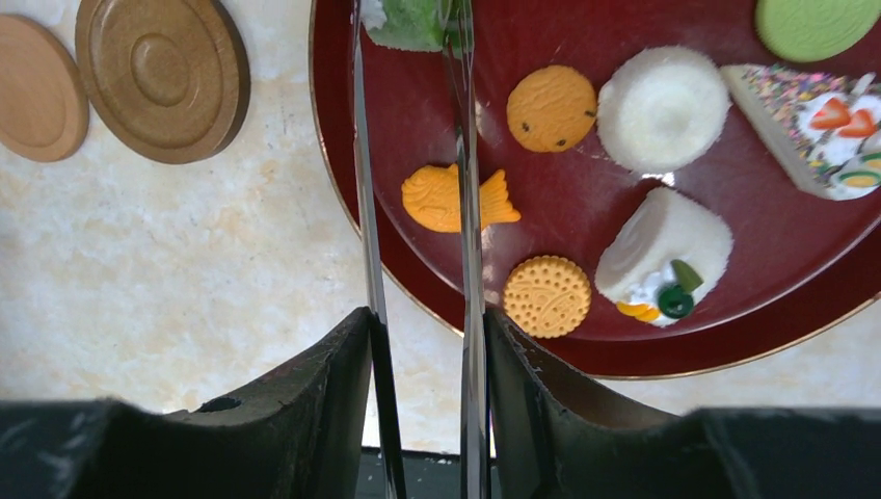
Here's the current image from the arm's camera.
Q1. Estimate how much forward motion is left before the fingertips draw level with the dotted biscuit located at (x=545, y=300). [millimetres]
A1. Around 60 mm

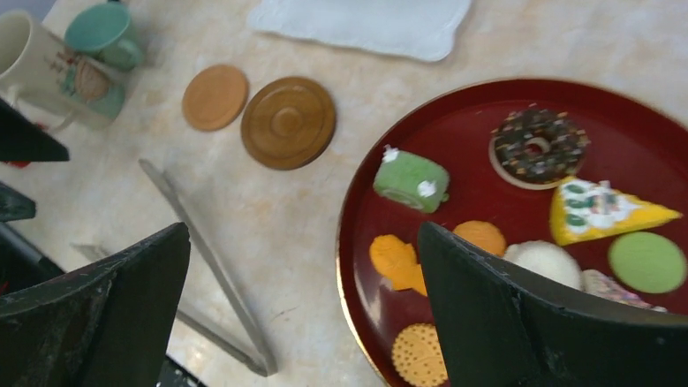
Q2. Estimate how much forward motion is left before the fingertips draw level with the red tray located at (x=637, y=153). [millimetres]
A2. Around 133 mm

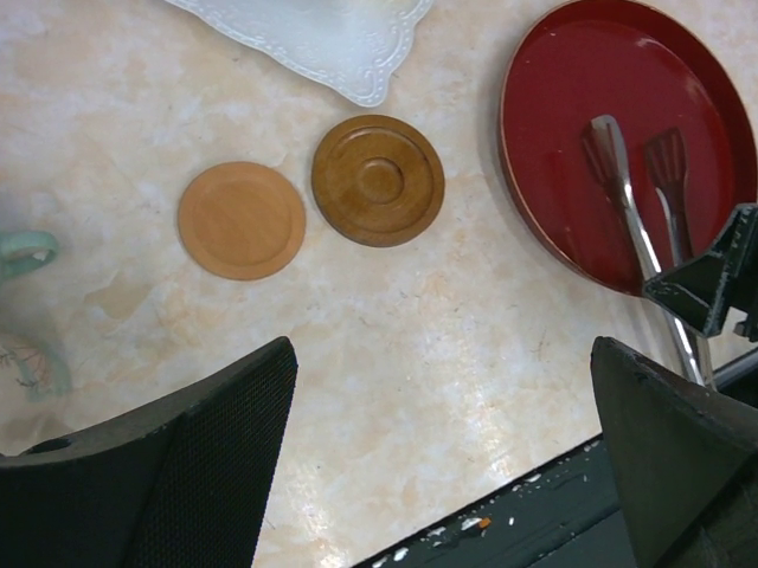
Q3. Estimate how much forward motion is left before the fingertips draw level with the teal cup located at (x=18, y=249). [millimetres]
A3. Around 122 mm

